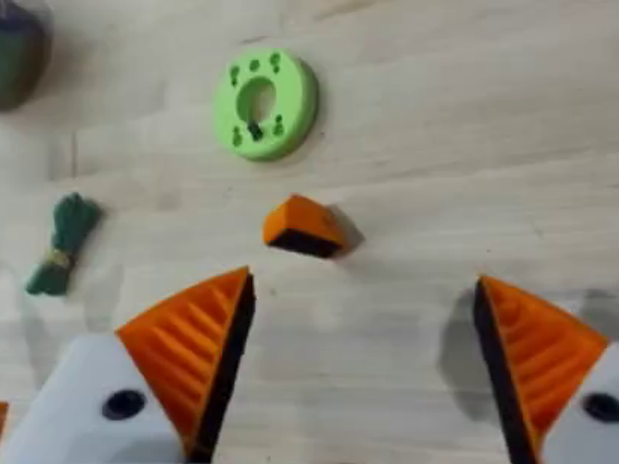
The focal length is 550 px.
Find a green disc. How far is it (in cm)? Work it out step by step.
Pixel: (260, 137)
Edge pixels: (265, 50), (265, 159)
Size in the image = 159 - 50 = 109 px
Actual size: about 8.7 cm
Distance = focal length * actual size / size in the image = 550 * 8.7 / 109 = 43.9 cm
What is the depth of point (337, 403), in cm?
39.6
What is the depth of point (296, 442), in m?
0.407
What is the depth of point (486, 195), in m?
0.366
